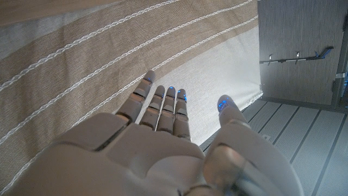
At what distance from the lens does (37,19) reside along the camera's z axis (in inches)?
14.71

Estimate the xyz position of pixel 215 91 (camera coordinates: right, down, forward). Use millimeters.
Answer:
(253, -67, 787)

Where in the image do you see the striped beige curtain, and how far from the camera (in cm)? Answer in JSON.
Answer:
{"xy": [66, 60], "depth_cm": 42.0}

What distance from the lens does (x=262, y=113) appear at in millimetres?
1834

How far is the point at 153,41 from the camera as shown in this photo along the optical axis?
552 millimetres

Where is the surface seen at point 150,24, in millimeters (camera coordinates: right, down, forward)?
(-110, -317, 534)

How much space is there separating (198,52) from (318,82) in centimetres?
172.1

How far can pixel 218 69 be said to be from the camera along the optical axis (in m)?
0.768

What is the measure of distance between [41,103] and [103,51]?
26.1 centimetres

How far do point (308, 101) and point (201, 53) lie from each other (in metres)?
1.865

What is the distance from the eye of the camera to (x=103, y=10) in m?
0.450

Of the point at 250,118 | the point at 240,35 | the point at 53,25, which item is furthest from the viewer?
the point at 250,118

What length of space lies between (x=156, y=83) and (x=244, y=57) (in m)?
0.666

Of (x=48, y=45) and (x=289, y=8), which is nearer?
(x=48, y=45)

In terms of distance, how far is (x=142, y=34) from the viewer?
1.725 ft

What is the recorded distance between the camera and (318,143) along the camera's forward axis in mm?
1222

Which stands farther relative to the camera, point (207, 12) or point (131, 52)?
point (207, 12)

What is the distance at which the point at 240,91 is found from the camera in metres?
0.911
